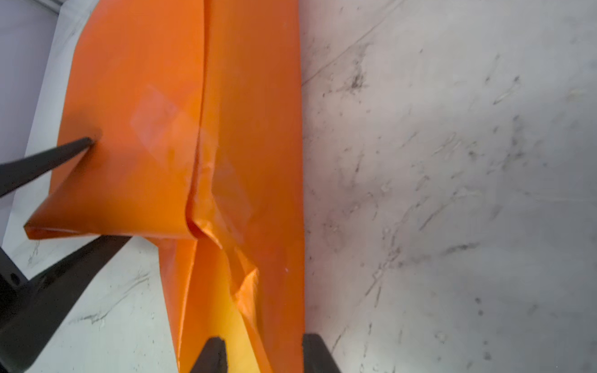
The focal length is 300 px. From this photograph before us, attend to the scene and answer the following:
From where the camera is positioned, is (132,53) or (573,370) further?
(132,53)

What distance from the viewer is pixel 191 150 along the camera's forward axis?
102 mm

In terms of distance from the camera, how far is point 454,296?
12.6 centimetres

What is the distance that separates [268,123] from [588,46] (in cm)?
11.7

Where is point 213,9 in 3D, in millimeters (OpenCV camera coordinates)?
(-34, -66, 116)

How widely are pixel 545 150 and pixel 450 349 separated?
75mm

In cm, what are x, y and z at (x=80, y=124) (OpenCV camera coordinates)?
(-12.5, -3.3, 15.8)

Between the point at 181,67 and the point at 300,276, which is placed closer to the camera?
the point at 181,67

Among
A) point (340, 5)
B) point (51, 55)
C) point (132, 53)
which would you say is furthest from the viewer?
point (51, 55)

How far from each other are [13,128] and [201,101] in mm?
633

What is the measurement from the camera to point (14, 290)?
0.482 ft

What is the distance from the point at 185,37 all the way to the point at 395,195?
0.359ft

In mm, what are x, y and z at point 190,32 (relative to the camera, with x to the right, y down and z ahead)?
(-43, -58, 116)

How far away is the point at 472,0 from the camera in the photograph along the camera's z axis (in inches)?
5.58

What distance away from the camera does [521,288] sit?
0.382ft

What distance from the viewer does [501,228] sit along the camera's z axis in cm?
12.2

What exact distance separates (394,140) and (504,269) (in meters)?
0.062

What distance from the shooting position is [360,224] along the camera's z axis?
149mm

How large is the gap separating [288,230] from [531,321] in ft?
0.293

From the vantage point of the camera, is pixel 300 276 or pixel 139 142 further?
pixel 300 276

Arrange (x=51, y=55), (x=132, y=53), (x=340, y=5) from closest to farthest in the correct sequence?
(x=132, y=53) < (x=340, y=5) < (x=51, y=55)

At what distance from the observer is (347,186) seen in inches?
6.14

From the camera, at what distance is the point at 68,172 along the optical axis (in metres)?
0.155
